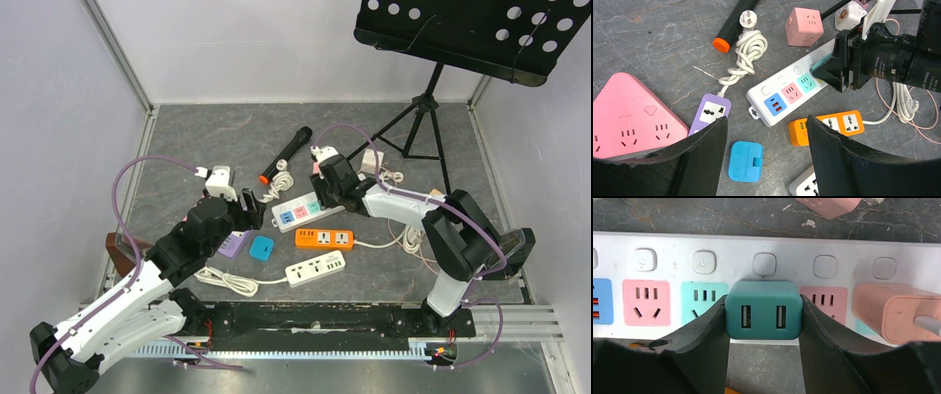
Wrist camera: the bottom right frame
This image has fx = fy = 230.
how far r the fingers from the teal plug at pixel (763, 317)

34 millimeters.

